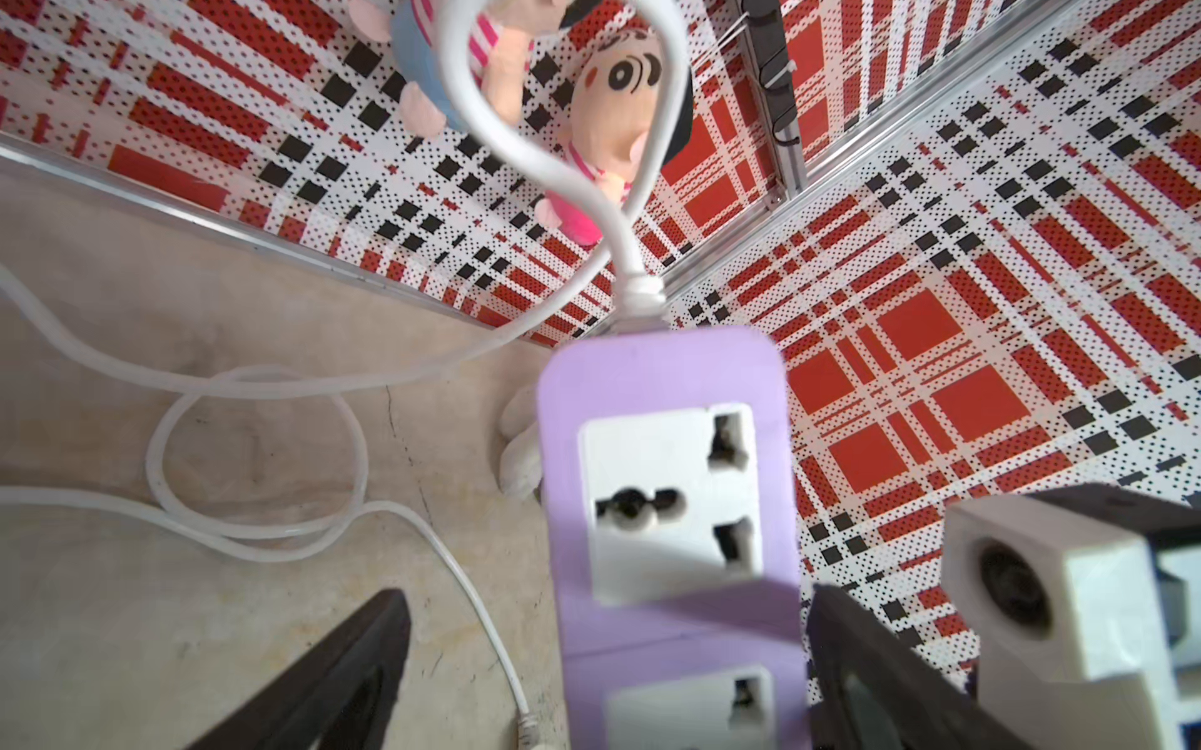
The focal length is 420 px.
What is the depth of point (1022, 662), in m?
0.10
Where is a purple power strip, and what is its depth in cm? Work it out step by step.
Location: (698, 634)
Edges: (657, 332), (681, 678)
Size in pixels = √((681 − 657)² + (678 − 332)²) = 347 px
Physical size ≈ 6.1 cm
Distance from the camera = focal length × physical size / size in pixels = 420 × 6.1 / 347 = 7.4 cm
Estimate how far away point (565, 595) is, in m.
0.08
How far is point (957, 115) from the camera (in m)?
0.58
